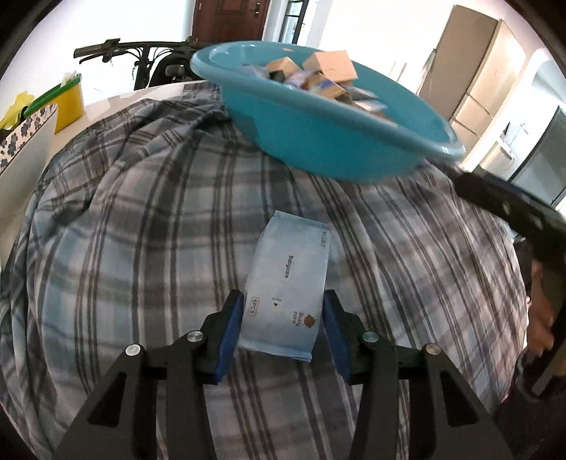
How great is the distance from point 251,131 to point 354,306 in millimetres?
176

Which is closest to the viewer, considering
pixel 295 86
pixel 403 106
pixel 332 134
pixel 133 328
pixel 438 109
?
pixel 133 328

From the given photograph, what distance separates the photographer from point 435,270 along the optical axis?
18.3 cm

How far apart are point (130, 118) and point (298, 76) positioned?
0.22m

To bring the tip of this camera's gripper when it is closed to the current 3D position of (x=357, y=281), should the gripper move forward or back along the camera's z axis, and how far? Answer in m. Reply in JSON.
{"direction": "forward", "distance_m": 0.028}

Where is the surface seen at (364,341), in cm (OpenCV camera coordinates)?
(3.1, 3.9, 7.2)

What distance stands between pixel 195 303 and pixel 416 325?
17.3cm

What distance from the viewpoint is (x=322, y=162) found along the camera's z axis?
0.18 m

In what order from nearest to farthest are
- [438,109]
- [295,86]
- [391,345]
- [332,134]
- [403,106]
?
[391,345] → [332,134] → [295,86] → [403,106] → [438,109]

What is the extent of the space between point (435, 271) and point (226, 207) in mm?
213

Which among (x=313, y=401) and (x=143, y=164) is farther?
(x=143, y=164)

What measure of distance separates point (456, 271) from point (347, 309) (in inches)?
6.26

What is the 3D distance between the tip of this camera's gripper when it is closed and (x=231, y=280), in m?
0.04

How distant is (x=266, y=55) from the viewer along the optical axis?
0.26m

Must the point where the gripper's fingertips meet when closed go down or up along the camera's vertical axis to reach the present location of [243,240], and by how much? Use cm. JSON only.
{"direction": "up", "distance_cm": 3.4}

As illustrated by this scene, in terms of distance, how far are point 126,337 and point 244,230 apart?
0.385 feet

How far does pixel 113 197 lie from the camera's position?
0.12 m

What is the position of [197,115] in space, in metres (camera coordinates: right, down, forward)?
(-0.110, -0.159, 0.232)

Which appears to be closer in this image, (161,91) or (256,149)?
(256,149)

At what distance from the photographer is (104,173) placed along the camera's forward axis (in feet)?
0.51

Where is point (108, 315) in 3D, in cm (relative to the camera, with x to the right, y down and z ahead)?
(-11.0, 4.8, 9.8)

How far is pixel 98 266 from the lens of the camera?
10.2 cm

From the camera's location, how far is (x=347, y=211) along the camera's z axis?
18.9 centimetres

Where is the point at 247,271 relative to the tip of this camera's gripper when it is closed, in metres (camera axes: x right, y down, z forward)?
(-0.024, -0.012, 0.017)

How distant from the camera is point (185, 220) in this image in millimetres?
159

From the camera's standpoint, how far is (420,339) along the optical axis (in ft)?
0.46

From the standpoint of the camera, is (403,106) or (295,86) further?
(403,106)
